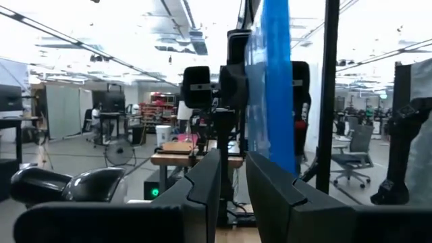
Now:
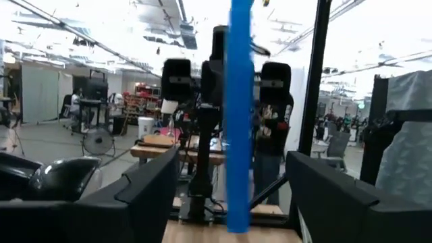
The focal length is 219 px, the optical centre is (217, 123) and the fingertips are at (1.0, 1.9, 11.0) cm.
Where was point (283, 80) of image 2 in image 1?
[302, 78]
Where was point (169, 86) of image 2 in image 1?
[190, 94]
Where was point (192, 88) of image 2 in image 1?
[212, 94]
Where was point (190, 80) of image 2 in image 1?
[210, 87]
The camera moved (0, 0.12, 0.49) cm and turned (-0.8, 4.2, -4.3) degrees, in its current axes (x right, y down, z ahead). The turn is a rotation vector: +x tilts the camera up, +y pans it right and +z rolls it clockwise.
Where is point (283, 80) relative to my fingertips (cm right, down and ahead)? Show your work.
Match in image 1: (302, 78)
Lens distortion: small
With the camera's turn undone = (302, 78) rotated by (0.8, -4.2, 4.3) degrees = (287, 82)
Disparity in x = 287 − 283 = 4 px, too small to triangulate
Estimated depth ≈ 33.7 cm
Right of the camera = (x − centre x) × depth ÷ focal length = (283 − 217) × 33.7 ÷ 219 = 10.2 cm
Down from the camera = (y − centre y) × depth ÷ focal length = (80 − 123) × 33.7 ÷ 219 = -6.6 cm
Offset = (right, down, depth) − fingertips = (10.2, -6.6, 33.7) − (1.0, 1.9, 11.0) = (9.2, -8.5, 22.7) cm
Is that point where the fingertips would close? no
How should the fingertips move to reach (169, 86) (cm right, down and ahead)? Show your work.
Match in image 1: (190, 94)
Lens distortion: small
With the camera's turn undone = (190, 94) rotated by (0.8, -4.2, 4.3) degrees = (176, 88)
Disparity in x = 176 − 169 = 7 px, too small to triangulate
Estimated depth ≈ 32.9 cm
Right of the camera = (x − centre x) × depth ÷ focal length = (169 − 217) × 32.9 ÷ 219 = -7.2 cm
Down from the camera = (y − centre y) × depth ÷ focal length = (86 − 123) × 32.9 ÷ 219 = -5.6 cm
Offset = (right, down, depth) − fingertips = (-7.2, -5.6, 32.9) − (1.0, 1.9, 11.0) = (-8.2, -7.5, 21.9) cm
Is that point where the fingertips would close? no
